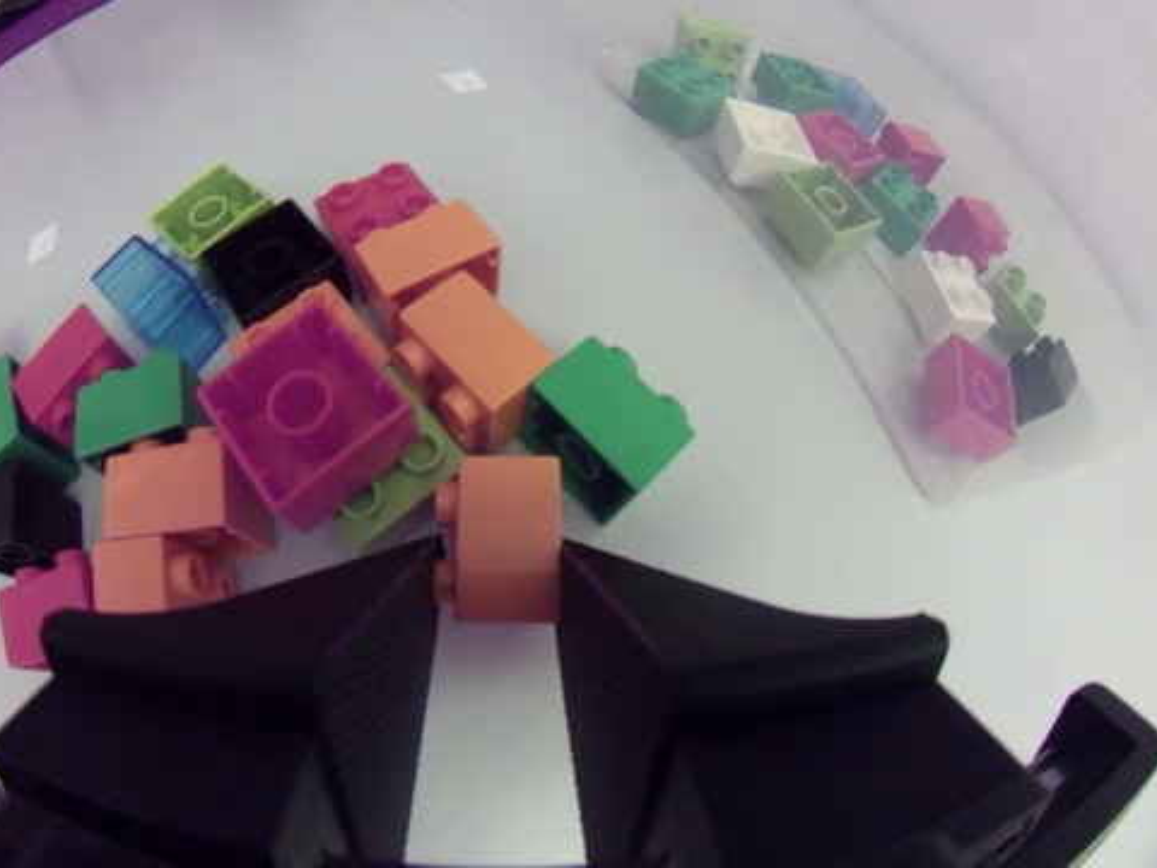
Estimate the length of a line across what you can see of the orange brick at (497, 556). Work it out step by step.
Physical size ≈ 3.1 cm
Endpoints: (497, 456), (497, 620)
Size in pixels = 620 - 456 = 164 px
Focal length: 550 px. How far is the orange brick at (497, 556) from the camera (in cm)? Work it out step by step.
Depth = focal length × physical size / size in pixels = 550 × 3.1 / 164 = 10.4 cm
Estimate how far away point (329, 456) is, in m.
0.101
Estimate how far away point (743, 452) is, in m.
0.143
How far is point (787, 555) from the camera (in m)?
0.130
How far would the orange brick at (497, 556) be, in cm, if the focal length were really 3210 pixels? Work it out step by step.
Depth = focal length × physical size / size in pixels = 3210 × 3.1 / 164 = 60.7 cm
